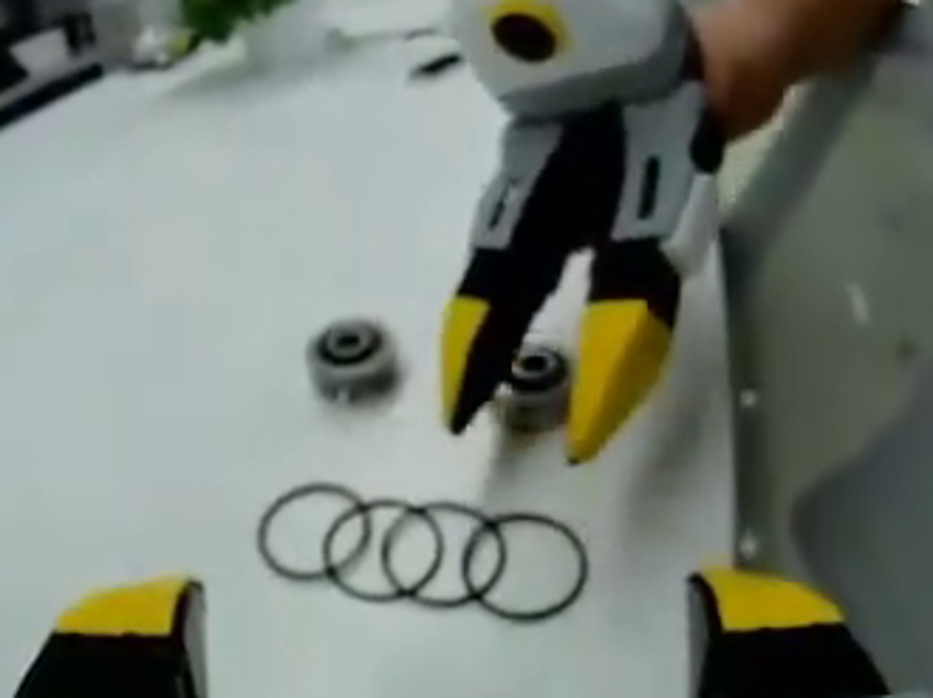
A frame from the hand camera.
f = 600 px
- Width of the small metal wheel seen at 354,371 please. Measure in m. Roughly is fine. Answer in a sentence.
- The small metal wheel seen at 354,371 is roughly 0.04 meters across.
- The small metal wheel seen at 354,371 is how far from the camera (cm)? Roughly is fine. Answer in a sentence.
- The camera is separated from the small metal wheel seen at 354,371 by 26 centimeters.
